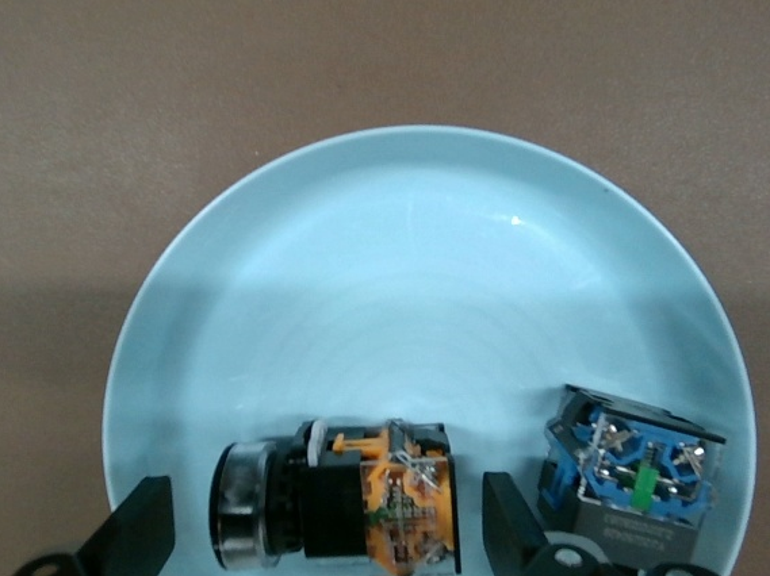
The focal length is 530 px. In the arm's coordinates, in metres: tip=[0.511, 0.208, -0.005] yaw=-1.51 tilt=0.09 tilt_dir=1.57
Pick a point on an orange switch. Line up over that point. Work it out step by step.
Orange switch: at (340, 510)
Spot straight below the gripper: (331, 485)
Gap right in the picture ≈ 0.006 m
Gap up in the picture ≈ 0.006 m, ignoring height (the point only appears below the landing spot because of the viewpoint)
Picture right, in the arm's axes = (cos(yaw), sin(yaw)) = (cos(-1.51), sin(-1.51)) = (0.061, -0.998)
Picture up, in the arm's axes = (-sin(yaw), cos(yaw)) = (0.998, 0.061)
Move = gap right · picture right + gap up · picture up = 0.006 · (0.061, -0.998) + 0.006 · (0.998, 0.061) = (0.006, -0.006) m
Target = tip + move = (0.511, 0.208) + (0.006, -0.006) = (0.517, 0.202) m
Distance to move = √(0.006² + (-0.006)²) = 0.008 m
Lined up before the move (within 0.02 m)? 0.008 < 0.02, so yes
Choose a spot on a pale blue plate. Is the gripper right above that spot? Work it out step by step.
Pale blue plate: at (428, 246)
Spot straight below the gripper: (331, 485)
Gap right in the picture ≈ 0.032 m
Gap up in the picture ≈ 0.074 m
Picture right, in the arm's axes = (cos(yaw), sin(yaw)) = (cos(-1.51), sin(-1.51)) = (0.061, -0.998)
Picture up, in the arm's axes = (-sin(yaw), cos(yaw)) = (0.998, 0.061)
Move = gap right · picture right + gap up · picture up = 0.032 · (0.061, -0.998) + 0.074 · (0.998, 0.061) = (0.076, -0.027) m
Target = tip + move = (0.511, 0.208) + (0.076, -0.027) = (0.587, 0.181) m
Distance to move = √(0.076² + (-0.027)²) = 0.081 m
Lined up (within 0.02 m)? 0.081 ≥ 0.02, so no
